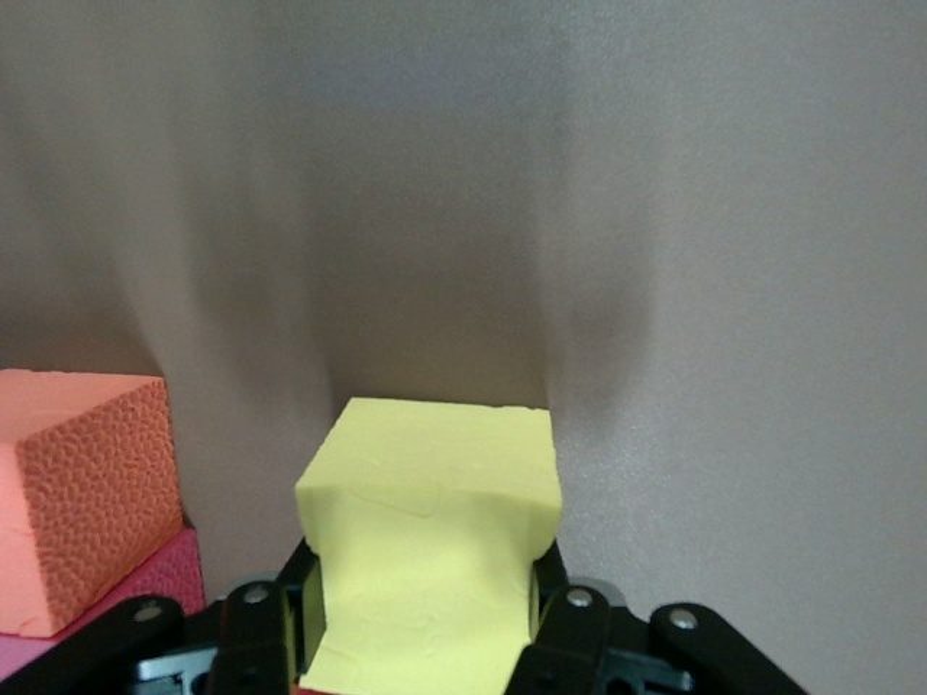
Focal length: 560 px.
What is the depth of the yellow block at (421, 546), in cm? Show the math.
Actual size ≈ 5.6 cm
Opposite edges: (312, 546), (548, 546)
Size in the image = 548 - 312 = 236 px
Depth = focal length × actual size / size in the image = 560 × 5.6 / 236 = 13.3 cm
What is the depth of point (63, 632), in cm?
15.5
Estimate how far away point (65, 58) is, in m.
0.172
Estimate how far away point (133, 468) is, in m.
0.180
